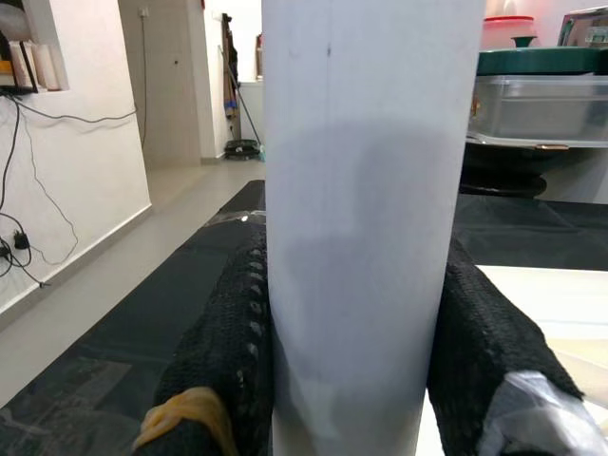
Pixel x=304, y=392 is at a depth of 0.069 m.
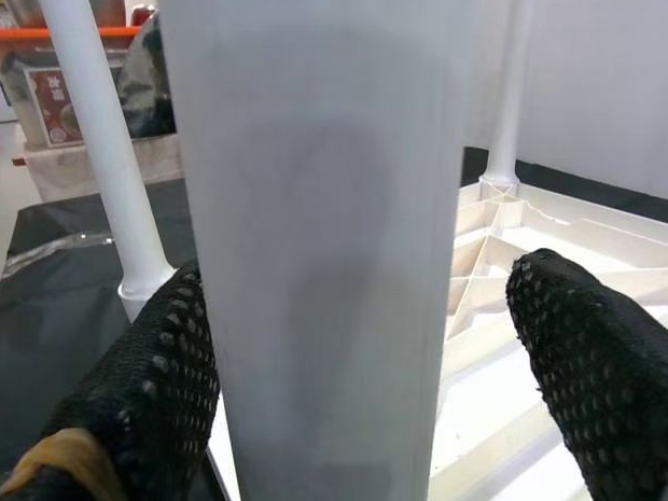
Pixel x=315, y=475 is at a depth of 0.067 m.
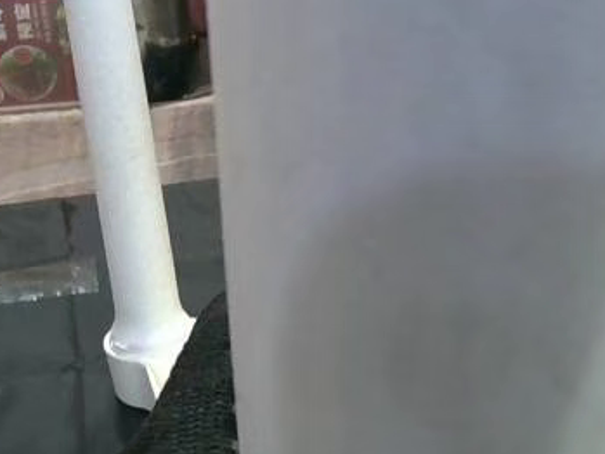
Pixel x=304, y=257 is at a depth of 0.061 m.
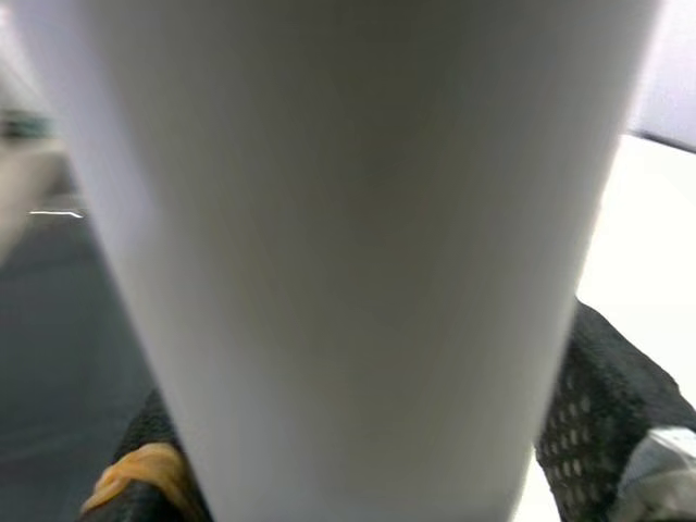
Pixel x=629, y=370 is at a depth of 0.062 m.
